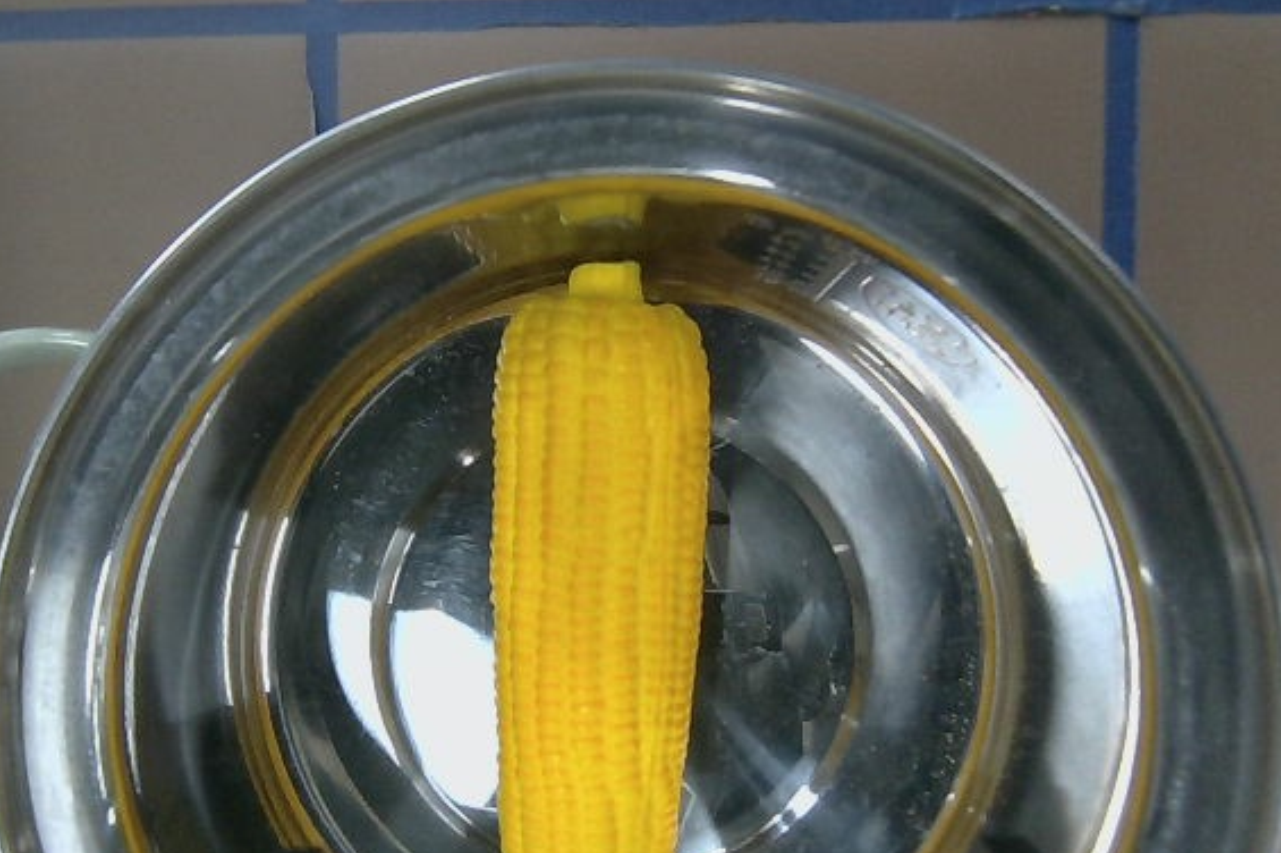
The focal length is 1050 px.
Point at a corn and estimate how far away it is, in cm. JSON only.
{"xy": [601, 389], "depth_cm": 22.5}
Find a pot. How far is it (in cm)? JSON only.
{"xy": [996, 609], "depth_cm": 24.1}
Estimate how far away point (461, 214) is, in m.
0.203
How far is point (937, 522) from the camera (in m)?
0.254
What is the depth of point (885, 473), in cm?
26.1
